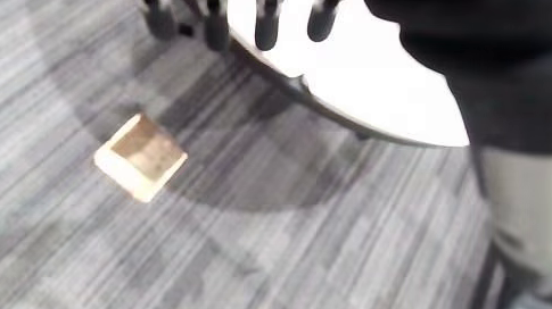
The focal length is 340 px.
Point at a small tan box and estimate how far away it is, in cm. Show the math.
Pixel: (125, 164)
Edges: (117, 183), (163, 130)
Size in the image = √((163 - 117)² + (183 - 130)²) = 70 px
Actual size ≈ 11.9 cm
Distance from the camera = focal length × actual size / size in the image = 340 × 11.9 / 70 = 57.8 cm
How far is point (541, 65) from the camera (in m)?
0.083
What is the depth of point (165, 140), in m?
0.634
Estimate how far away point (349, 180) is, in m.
0.757
